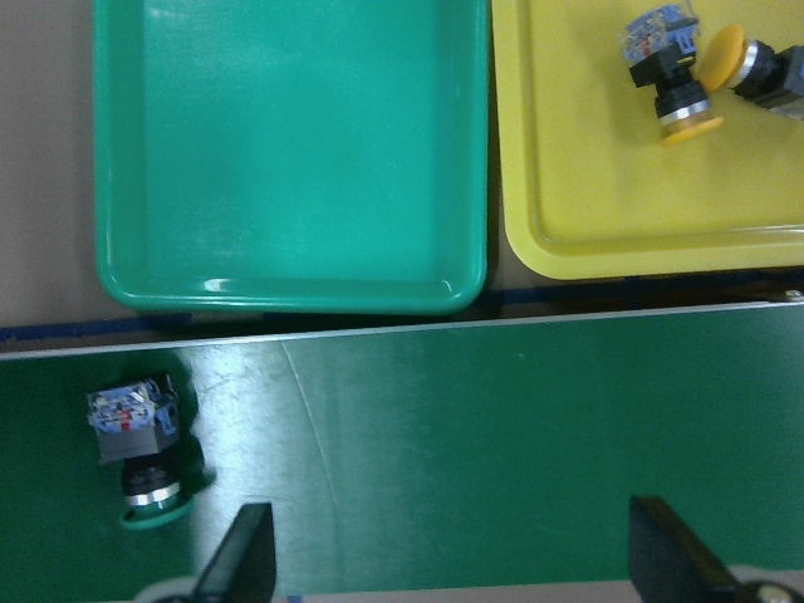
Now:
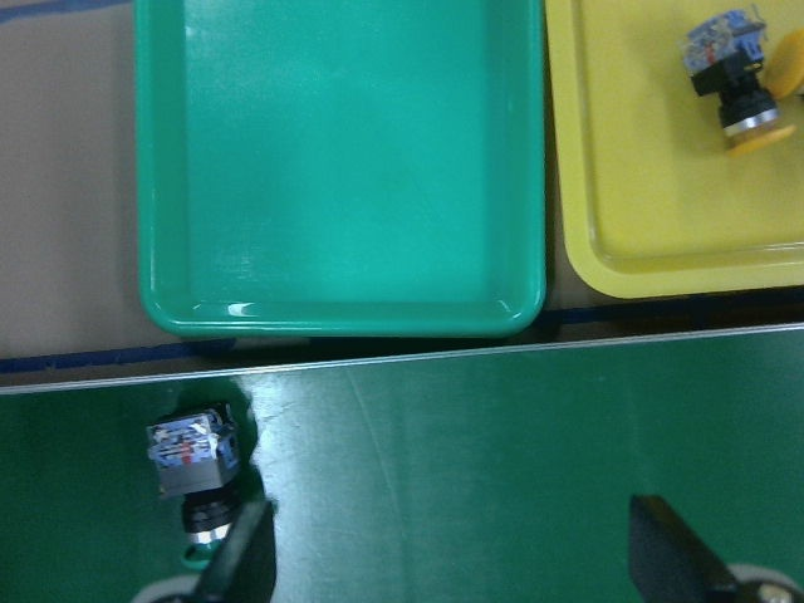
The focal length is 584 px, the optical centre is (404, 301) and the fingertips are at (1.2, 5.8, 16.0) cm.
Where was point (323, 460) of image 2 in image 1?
[260, 429]
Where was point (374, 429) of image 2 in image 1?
[309, 400]
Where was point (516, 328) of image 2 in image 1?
[457, 307]
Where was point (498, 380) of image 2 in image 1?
[425, 355]
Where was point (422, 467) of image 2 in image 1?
[354, 437]
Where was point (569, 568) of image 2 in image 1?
[490, 533]
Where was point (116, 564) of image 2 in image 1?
[60, 526]
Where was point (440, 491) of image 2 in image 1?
[370, 460]
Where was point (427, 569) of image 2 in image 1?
[357, 534]
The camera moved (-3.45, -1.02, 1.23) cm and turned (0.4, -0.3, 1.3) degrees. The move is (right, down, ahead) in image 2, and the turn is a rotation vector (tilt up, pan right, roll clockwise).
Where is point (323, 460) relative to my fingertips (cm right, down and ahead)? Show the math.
In image 1: (260, 429)
Lens distortion: small
Corrected for the turn = (260, 429) rotated by (-0.4, 0.3, -1.3) degrees = (266, 436)
Shift in x = 266 - 323 = -57 px
Pixels from centre = 266 - 404 = -138 px
Depth = (focal length × move right - pixels from centre × move ahead) / shift = (584 × (-3.45) - (-138) × 1.23) / (-57) = (-2014.8 - (-169.74)) / (-57) = -1845.06 / (-57) = 32.4 cm
Right of the camera = (x - centre x) × depth / focal length = (323 - 404) × 32.4 / 584 = -4.5 cm
Down from the camera = (y - centre y) × depth / focal length = (460 - 301) × 32.4 / 584 = 8.8 cm
From the fingertips = (right, down, depth) - fingertips = (-4.5, 8.8, 32.4) - (1.2, 5.8, 16.0) = (-5.7, 3.0, 16.4) cm
Between the fingers? no
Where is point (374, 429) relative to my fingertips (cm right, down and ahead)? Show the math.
In image 1: (309, 400)
Lens distortion: small
Corrected for the turn = (309, 400) rotated by (-0.4, 0.3, -1.3) degrees = (314, 406)
Shift in x = 314 - 374 = -60 px
Pixels from centre = 314 - 404 = -90 px
Depth = (focal length × move right - pixels from centre × move ahead) / shift = (584 × (-3.45) - (-90) × 1.23) / (-60) = (-2014.8 - (-110.7)) / (-60) = -1904.1 / (-60) = 31.7 cm
Right of the camera = (x - centre x) × depth / focal length = (374 - 404) × 31.7 / 584 = -1.6 cm
Down from the camera = (y - centre y) × depth / focal length = (429 - 301) × 31.7 / 584 = 6.9 cm
From the fingertips = (right, down, depth) - fingertips = (-1.6, 6.9, 31.7) - (1.2, 5.8, 16.0) = (-2.8, 1.1, 15.7) cm
Between the fingers? no
